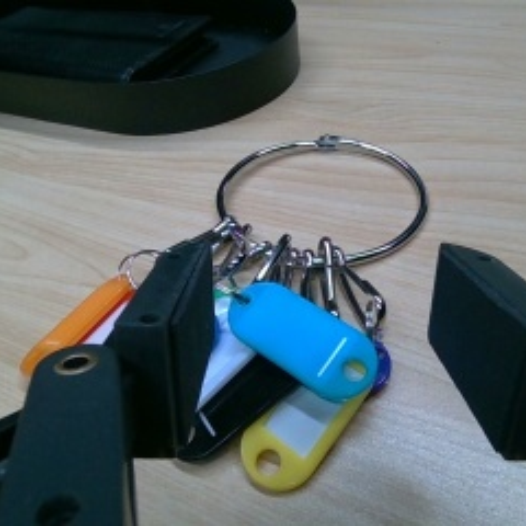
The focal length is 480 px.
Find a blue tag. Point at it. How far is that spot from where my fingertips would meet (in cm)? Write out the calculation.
Where the fingertips would meet: pixel (321, 290), depth ≈ 11.2 cm
Blue tag: pixel (310, 342), depth ≈ 13.3 cm
Ahead = object depth − fingertip depth = 13.3 − 11.2 = 2.1 cm
Right of the fingertips ≈ -0.2 cm
Down from the fingertips ≈ 1.6 cm
Straight-line distance = √(ahead² + right² + down²) = √(2.1² + (-0.2)² + 1.6²) = 2.6 cm
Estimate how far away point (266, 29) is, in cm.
33.9
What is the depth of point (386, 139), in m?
0.238
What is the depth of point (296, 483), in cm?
12.3
